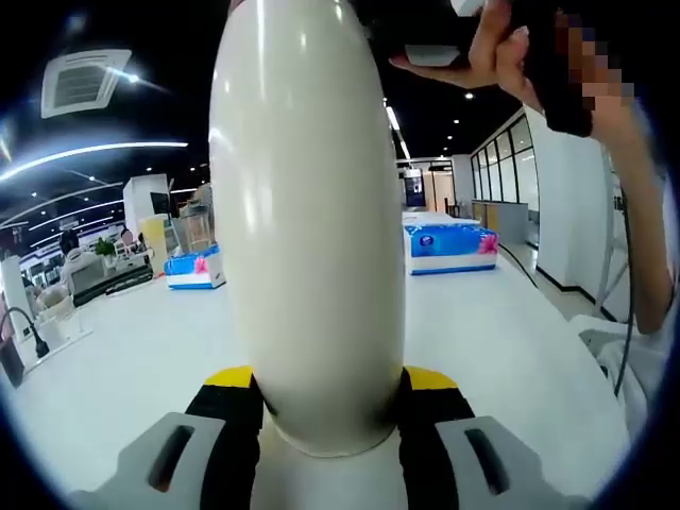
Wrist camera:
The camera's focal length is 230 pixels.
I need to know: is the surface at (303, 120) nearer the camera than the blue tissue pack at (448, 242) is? Yep.
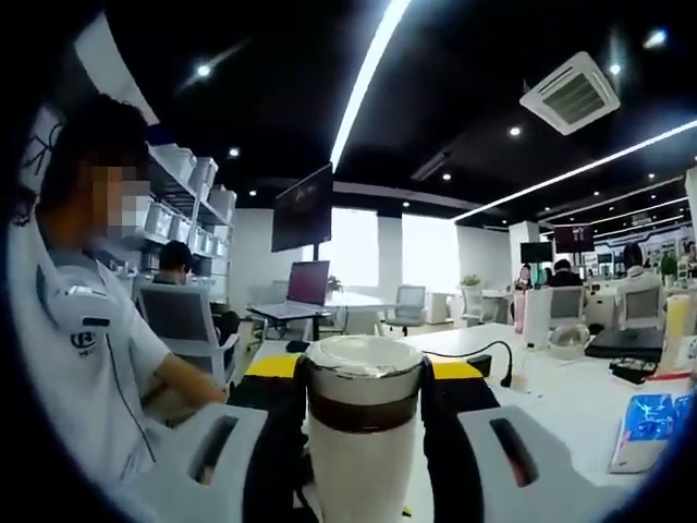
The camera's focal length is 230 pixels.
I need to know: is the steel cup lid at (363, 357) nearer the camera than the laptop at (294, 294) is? Yep.
